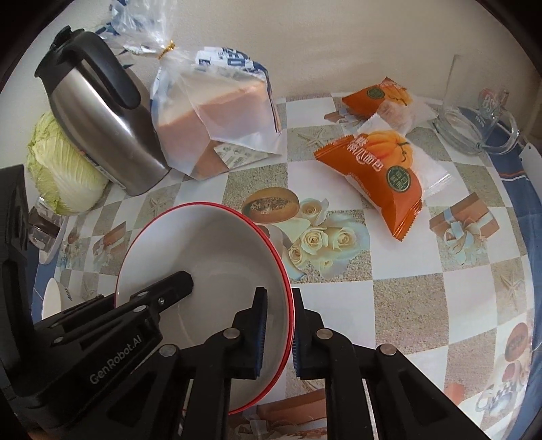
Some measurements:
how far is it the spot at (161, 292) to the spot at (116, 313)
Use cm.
around 4.2 cm
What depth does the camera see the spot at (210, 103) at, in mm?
around 131 mm
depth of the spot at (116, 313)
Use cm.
around 6.9 cm
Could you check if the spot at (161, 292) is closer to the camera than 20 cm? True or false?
true
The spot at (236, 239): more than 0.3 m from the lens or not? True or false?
false
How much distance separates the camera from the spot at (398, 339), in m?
around 0.121 m
